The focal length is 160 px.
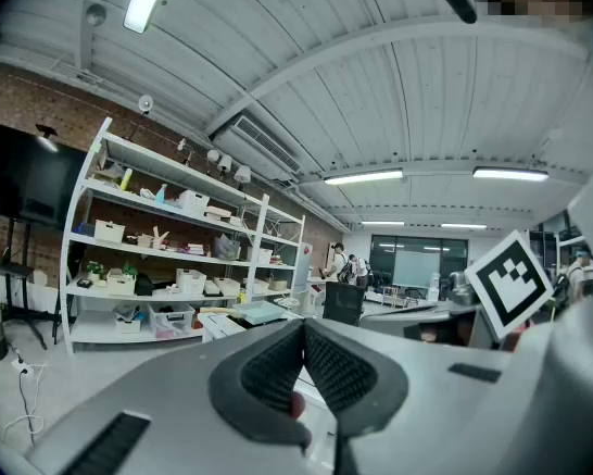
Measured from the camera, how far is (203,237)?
7.427ft

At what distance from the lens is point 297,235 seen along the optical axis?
3.364 meters

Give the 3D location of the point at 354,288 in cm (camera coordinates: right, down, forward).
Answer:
(72.4, 63.8, 192.6)

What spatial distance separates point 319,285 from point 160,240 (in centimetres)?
362.8

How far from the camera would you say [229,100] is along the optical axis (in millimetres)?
1684

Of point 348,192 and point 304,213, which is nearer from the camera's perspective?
point 348,192

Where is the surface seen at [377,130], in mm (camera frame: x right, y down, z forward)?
(1071, -1425, 1833)

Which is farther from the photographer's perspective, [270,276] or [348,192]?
[348,192]

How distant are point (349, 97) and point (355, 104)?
0.420 ft

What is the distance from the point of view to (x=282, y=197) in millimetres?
3632

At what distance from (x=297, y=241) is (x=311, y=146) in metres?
1.884

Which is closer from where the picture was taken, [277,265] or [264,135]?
[264,135]

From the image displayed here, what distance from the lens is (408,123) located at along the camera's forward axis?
60.75 inches

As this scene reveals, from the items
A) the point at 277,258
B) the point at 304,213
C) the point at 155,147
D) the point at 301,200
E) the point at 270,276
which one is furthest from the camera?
the point at 304,213

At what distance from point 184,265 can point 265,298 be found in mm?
1813

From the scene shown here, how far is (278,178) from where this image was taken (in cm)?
301.8

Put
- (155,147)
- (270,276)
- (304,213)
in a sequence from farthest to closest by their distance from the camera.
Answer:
(304,213)
(270,276)
(155,147)

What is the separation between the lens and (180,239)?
6.527ft

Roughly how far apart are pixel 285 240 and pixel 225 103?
223.2 cm

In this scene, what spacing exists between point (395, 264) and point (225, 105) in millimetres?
6551

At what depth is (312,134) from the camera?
7.139 ft

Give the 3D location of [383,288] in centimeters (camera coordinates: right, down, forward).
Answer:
(307.0, 179.3, 520.8)

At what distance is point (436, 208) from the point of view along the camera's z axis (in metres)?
3.443
